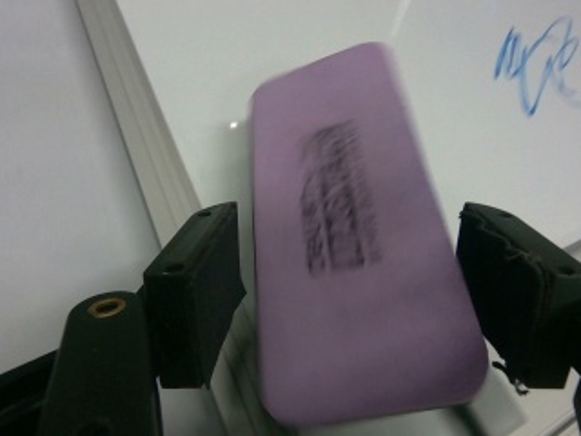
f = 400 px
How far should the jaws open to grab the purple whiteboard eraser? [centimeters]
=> 4 centimetres
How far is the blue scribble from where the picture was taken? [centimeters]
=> 24 centimetres
